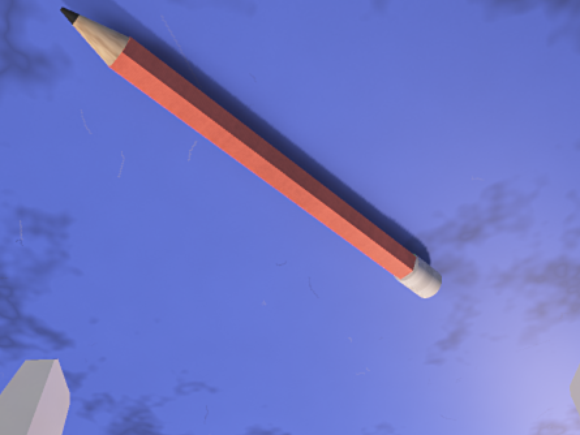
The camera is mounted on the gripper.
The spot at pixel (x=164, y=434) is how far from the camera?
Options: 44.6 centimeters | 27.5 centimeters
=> 27.5 centimeters
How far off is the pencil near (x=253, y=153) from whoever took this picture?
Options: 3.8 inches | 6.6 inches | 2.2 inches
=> 6.6 inches
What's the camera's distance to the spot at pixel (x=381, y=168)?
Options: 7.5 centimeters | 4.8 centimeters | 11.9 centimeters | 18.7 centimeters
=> 18.7 centimeters
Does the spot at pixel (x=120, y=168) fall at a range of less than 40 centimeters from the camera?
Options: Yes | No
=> Yes
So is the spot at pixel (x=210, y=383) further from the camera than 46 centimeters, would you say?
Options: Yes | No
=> No
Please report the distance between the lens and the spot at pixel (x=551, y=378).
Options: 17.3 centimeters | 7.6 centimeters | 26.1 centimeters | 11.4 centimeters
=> 26.1 centimeters
